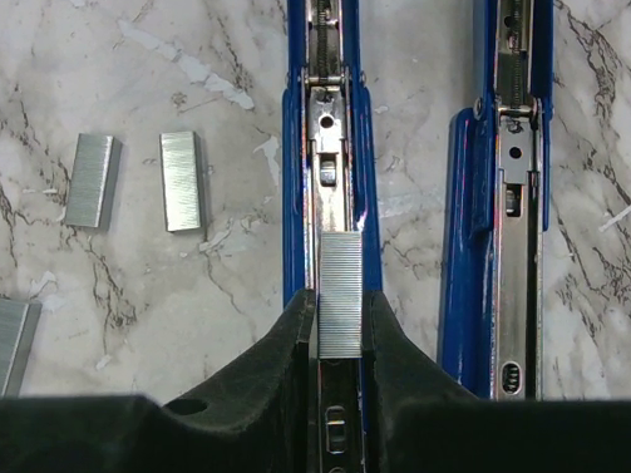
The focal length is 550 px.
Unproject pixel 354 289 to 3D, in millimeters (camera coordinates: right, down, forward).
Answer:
(11, 14, 144)

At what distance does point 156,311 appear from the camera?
7.76 inches

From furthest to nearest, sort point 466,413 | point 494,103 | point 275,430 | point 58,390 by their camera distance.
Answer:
point 58,390
point 494,103
point 275,430
point 466,413

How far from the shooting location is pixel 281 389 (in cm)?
8.2

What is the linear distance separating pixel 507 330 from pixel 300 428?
0.304 ft

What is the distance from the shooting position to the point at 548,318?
0.618 feet

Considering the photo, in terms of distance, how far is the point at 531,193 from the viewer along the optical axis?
0.169 m

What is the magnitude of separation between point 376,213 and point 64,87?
12.5cm

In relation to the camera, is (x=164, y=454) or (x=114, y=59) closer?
(x=164, y=454)

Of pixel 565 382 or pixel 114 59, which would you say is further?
pixel 114 59

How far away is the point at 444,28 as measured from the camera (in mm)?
204

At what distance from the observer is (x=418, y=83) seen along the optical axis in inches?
7.94

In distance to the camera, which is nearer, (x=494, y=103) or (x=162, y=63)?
(x=494, y=103)

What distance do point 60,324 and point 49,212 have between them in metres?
0.040

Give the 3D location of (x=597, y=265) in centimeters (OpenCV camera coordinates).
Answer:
(10.3, 1.1, 19.0)

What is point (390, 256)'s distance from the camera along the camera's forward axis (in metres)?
0.194

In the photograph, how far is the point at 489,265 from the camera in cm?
16.7

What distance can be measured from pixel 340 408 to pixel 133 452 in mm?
115

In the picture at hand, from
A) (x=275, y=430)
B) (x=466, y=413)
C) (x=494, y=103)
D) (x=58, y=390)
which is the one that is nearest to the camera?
(x=466, y=413)

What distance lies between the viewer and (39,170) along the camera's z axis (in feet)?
0.675

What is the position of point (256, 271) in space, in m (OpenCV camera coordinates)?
(-0.020, 0.012, 0.197)

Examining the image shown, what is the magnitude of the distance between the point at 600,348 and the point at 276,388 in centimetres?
15.1

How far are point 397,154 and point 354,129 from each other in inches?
1.05
